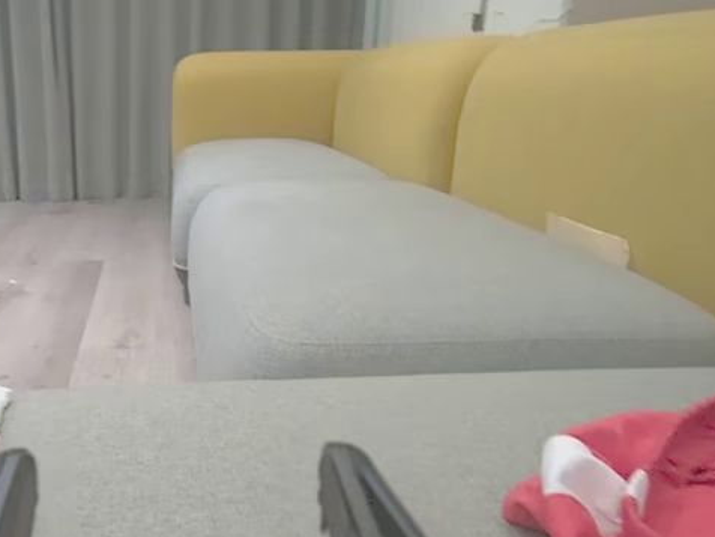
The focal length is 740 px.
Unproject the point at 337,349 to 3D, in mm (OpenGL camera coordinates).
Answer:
(-21, -83, -778)

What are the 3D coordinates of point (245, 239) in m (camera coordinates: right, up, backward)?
(-0.176, 0.047, -1.179)

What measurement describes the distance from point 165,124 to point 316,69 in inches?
45.91

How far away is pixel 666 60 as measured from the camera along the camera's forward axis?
1.200 meters

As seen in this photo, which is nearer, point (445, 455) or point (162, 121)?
point (445, 455)

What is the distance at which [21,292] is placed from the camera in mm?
2049

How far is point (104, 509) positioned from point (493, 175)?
142.1cm

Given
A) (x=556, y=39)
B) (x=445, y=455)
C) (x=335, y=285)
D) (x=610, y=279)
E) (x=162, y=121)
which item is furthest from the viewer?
(x=162, y=121)

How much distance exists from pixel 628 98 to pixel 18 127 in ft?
10.581

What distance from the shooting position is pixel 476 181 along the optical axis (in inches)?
69.64

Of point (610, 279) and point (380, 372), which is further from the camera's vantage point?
point (610, 279)

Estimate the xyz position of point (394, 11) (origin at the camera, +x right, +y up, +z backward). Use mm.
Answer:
(128, 1084, -3500)

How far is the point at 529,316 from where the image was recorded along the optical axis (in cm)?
85.8

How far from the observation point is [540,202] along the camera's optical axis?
147.8 centimetres

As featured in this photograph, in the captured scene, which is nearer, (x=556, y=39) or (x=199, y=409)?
(x=199, y=409)

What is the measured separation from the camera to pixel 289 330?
798mm

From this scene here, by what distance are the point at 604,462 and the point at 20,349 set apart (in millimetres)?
1532

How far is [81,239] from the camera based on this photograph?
2.805 m

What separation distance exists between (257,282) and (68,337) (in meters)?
0.961

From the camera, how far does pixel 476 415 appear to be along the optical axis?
498 millimetres

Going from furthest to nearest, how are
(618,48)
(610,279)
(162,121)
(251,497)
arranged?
1. (162,121)
2. (618,48)
3. (610,279)
4. (251,497)

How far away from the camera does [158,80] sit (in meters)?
3.818

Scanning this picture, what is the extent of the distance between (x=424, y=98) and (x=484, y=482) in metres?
1.708
